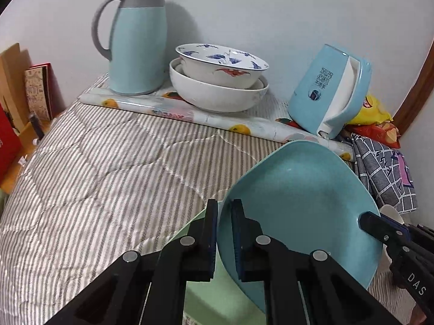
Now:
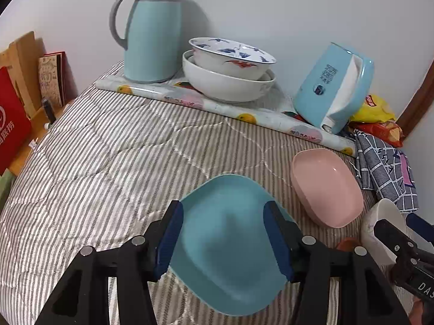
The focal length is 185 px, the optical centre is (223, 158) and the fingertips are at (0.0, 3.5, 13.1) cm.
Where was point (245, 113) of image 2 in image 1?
[238, 125]
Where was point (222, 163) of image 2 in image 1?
[217, 181]
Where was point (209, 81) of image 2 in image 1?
[198, 91]
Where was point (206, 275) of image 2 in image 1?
[210, 307]
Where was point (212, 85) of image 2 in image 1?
[202, 96]
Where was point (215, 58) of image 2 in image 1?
[204, 66]
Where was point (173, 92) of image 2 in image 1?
[161, 104]
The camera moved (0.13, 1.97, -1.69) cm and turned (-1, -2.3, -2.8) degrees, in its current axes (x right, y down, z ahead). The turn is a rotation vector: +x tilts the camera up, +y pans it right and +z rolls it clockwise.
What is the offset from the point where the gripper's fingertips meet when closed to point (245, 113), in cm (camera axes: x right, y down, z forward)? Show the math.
Same point in image 1: (238, 125)
Lens distortion: small
Without the rotation = (238, 125) rotated by (1, 2.3, 2.8) degrees = (247, 122)
Shift in y = 122 - 113 = 9 px, too small to triangulate
Depth by eye ~ 32.6 cm
Right of the camera = (x - centre x) * depth / focal length = (245 - 223) * 32.6 / 185 = 3.9 cm
Down from the camera = (y - centre y) * depth / focal length = (113 - 158) * 32.6 / 185 = -7.9 cm
Offset = (right, down, depth) - fingertips = (3.9, -7.9, 32.6) - (0.0, 3.5, 13.1) = (3.9, -11.4, 19.5) cm
Between the fingers? no
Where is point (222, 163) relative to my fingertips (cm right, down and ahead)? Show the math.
Same point in image 1: (217, 181)
Lens distortion: small
Without the rotation = (217, 181) rotated by (1, 2.3, 2.8) degrees = (223, 178)
Shift in y = 178 - 163 = 15 px
Pixels from centre = 178 - 158 = 20 px
Depth = (focal length * move down - pixels from centre * move ahead) / shift = (185 * 1.97 - 20 * (-1.69)) / 15 = (364.45 - (-33.8)) / 15 = 398.25 / 15 = 26.6 cm
Right of the camera = (x - centre x) * depth / focal length = (222 - 223) * 26.6 / 185 = -0.1 cm
Down from the camera = (y - centre y) * depth / focal length = (163 - 158) * 26.6 / 185 = 0.7 cm
Offset = (right, down, depth) - fingertips = (-0.1, 0.7, 26.6) - (0.0, 3.5, 13.1) = (-0.1, -2.8, 13.5) cm
Between the fingers? no
